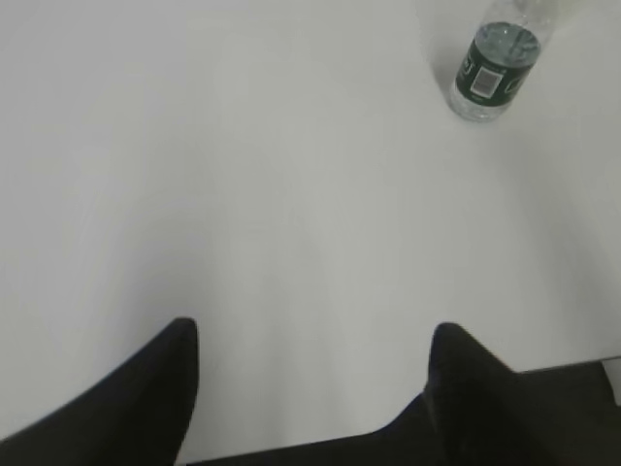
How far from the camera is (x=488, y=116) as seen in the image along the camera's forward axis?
0.471m

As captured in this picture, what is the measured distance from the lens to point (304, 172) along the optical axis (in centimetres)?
44.5

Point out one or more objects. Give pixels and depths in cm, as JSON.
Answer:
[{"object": "bottle", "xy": [495, 63], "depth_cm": 41.7}]

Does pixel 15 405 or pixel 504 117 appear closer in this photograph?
pixel 15 405

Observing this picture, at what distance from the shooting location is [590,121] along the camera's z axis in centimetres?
49.2

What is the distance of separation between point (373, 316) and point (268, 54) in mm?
308

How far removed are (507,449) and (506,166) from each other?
419 millimetres

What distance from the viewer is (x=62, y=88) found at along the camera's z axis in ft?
1.582

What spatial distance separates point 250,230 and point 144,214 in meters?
0.094

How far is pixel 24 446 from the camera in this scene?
6.7 centimetres

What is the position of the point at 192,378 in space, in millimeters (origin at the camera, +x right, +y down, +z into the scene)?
(-28, 38, 113)

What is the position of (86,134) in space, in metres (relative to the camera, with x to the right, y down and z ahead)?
(-0.212, -0.078, 0.455)

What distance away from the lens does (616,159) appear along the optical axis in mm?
469

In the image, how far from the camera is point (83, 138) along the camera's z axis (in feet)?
1.487

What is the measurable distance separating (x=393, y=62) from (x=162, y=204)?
29.1 centimetres

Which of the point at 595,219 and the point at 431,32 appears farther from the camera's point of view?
the point at 431,32

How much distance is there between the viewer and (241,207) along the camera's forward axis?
16.64 inches

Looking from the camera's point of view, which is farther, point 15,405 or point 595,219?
point 595,219
